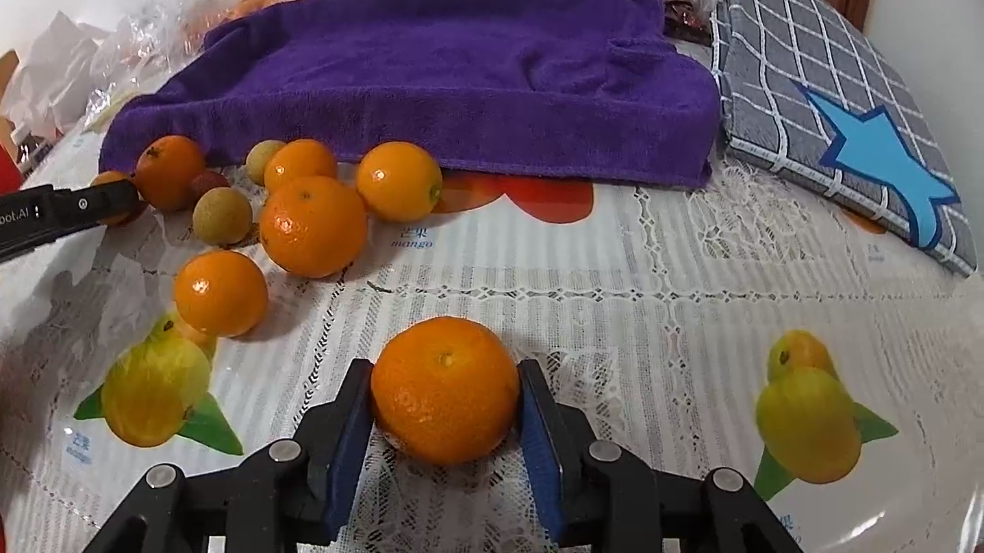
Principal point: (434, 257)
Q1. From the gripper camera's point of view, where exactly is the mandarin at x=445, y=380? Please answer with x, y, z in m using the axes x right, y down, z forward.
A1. 0.000, 0.028, 0.099

